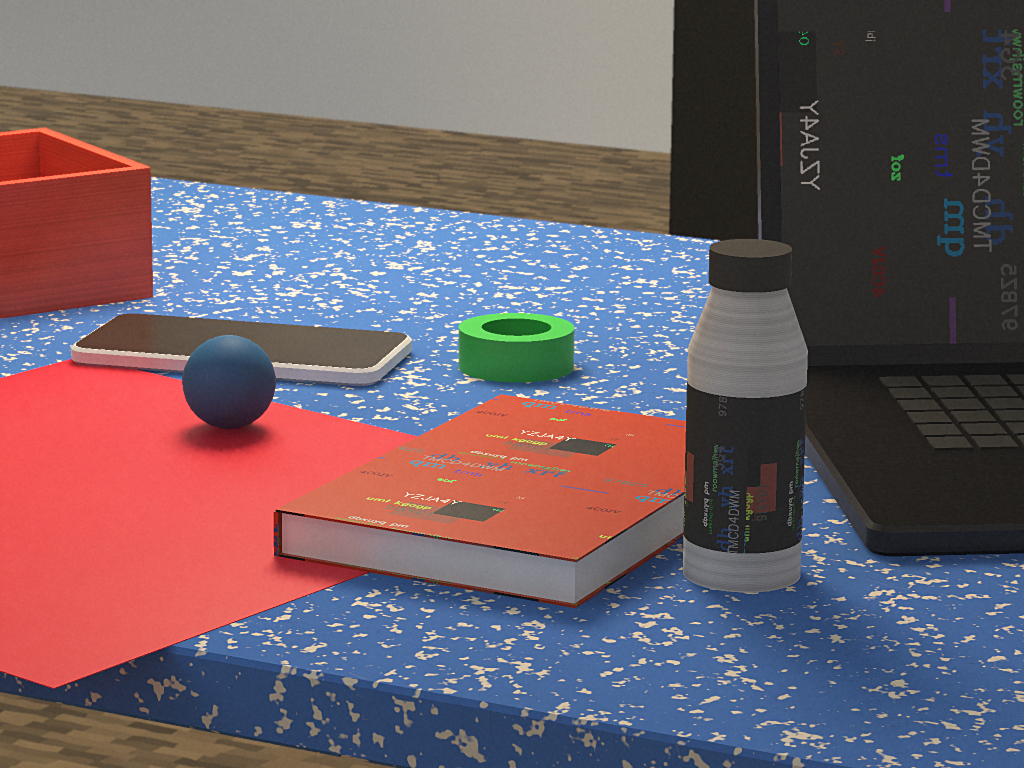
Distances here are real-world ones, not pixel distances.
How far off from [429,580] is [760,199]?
332mm

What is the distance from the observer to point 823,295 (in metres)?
1.49

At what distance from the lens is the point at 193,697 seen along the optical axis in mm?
1162

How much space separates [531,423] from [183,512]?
15.3 centimetres

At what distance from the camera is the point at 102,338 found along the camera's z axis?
153.7 cm

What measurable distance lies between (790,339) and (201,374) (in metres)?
0.30

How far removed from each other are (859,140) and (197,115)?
203.05 inches

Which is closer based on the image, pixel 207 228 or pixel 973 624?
pixel 973 624

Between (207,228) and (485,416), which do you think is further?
(207,228)

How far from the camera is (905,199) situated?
4.892ft

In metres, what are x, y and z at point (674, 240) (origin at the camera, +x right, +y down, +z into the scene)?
(0.087, -0.077, 1.782)

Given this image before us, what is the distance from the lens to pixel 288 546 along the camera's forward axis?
125.7cm

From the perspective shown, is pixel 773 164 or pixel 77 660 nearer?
pixel 77 660

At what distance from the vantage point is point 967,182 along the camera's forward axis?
1494 mm

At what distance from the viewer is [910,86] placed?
4.892 ft

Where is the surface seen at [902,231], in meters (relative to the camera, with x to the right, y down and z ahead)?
(0.174, -0.068, 1.491)

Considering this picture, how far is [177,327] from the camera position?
1.56m
